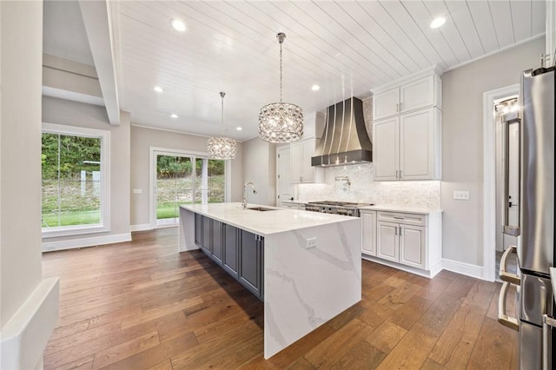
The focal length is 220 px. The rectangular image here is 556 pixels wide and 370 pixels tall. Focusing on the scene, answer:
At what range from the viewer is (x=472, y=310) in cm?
208

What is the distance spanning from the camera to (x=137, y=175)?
223 inches

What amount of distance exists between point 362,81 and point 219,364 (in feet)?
12.2

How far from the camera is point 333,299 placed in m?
1.99

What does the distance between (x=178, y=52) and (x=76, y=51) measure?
4.71 ft

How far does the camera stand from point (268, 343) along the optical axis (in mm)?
1557

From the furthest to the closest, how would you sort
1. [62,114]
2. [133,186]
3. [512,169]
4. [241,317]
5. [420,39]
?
1. [133,186]
2. [62,114]
3. [512,169]
4. [420,39]
5. [241,317]

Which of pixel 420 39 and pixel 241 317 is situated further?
pixel 420 39

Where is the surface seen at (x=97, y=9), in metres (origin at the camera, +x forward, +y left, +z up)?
(1.68, 1.37, 1.33)

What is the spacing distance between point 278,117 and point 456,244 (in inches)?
113

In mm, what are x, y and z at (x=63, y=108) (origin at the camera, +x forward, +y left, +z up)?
(3926, 3799, 1364)

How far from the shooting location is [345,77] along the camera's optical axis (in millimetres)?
3211

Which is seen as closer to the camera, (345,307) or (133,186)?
(345,307)

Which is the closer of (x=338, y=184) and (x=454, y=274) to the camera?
(x=454, y=274)

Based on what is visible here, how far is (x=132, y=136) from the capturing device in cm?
561

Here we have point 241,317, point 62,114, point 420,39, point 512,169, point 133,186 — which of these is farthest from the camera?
point 133,186

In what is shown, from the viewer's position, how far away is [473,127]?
2814 mm

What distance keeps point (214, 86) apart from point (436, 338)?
3935 millimetres

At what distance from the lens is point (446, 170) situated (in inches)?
119

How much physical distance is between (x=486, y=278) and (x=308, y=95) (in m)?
3.54

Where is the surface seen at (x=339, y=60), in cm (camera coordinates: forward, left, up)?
(279, -77, 157)

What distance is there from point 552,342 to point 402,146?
275 centimetres

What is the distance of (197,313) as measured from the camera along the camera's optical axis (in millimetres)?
2062
